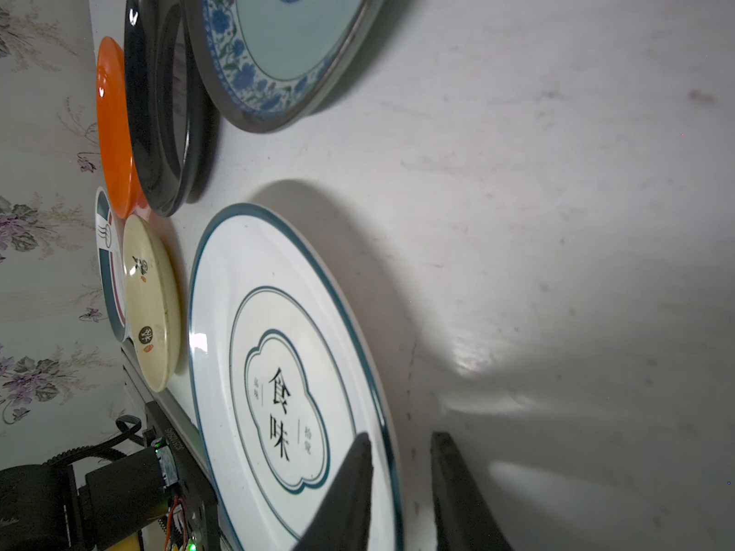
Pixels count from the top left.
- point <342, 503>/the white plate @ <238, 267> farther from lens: the white plate @ <238, 267>
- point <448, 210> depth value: 8.3 centimeters
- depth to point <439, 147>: 8.3 centimeters
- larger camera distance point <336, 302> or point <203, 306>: point <203, 306>
